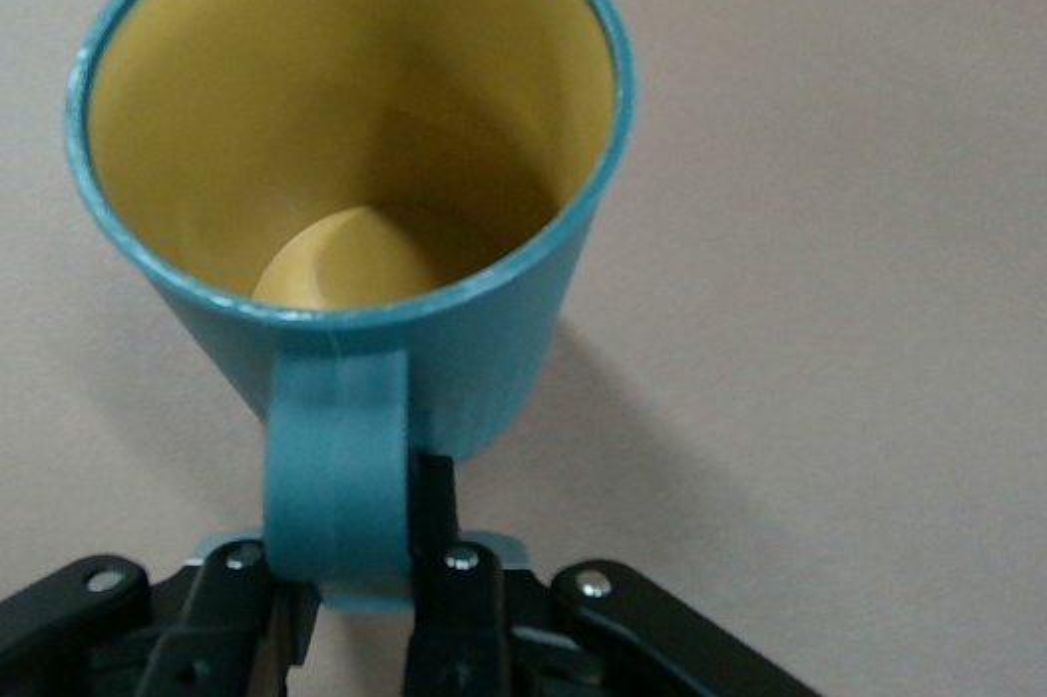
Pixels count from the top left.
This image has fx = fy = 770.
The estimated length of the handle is 1.2in.
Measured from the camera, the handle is 3.8in away.
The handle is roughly 0.7in across.
